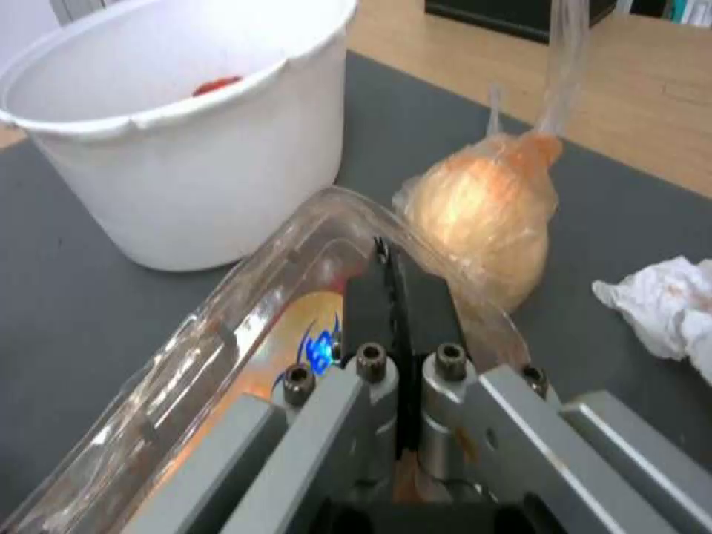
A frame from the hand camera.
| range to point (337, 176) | 12 in |
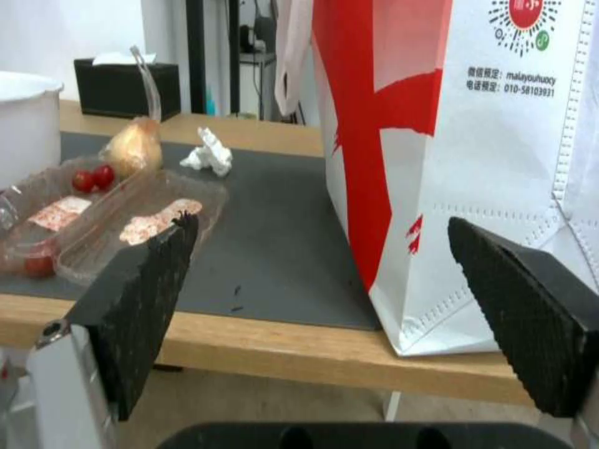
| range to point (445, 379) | 10 in |
